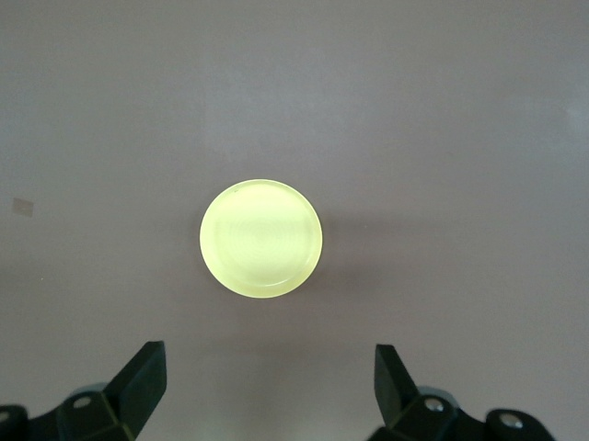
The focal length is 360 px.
Input: Report the depth value at the yellow plate at (261,238). (in inches)
Output: 22.0 inches
Input: What's the spatial distance between the yellow plate at (261,238) and point (558,151), in inches?
Output: 18.9 inches
Input: At what distance from the camera does point (60,283) appear, in inches?
Output: 22.2 inches
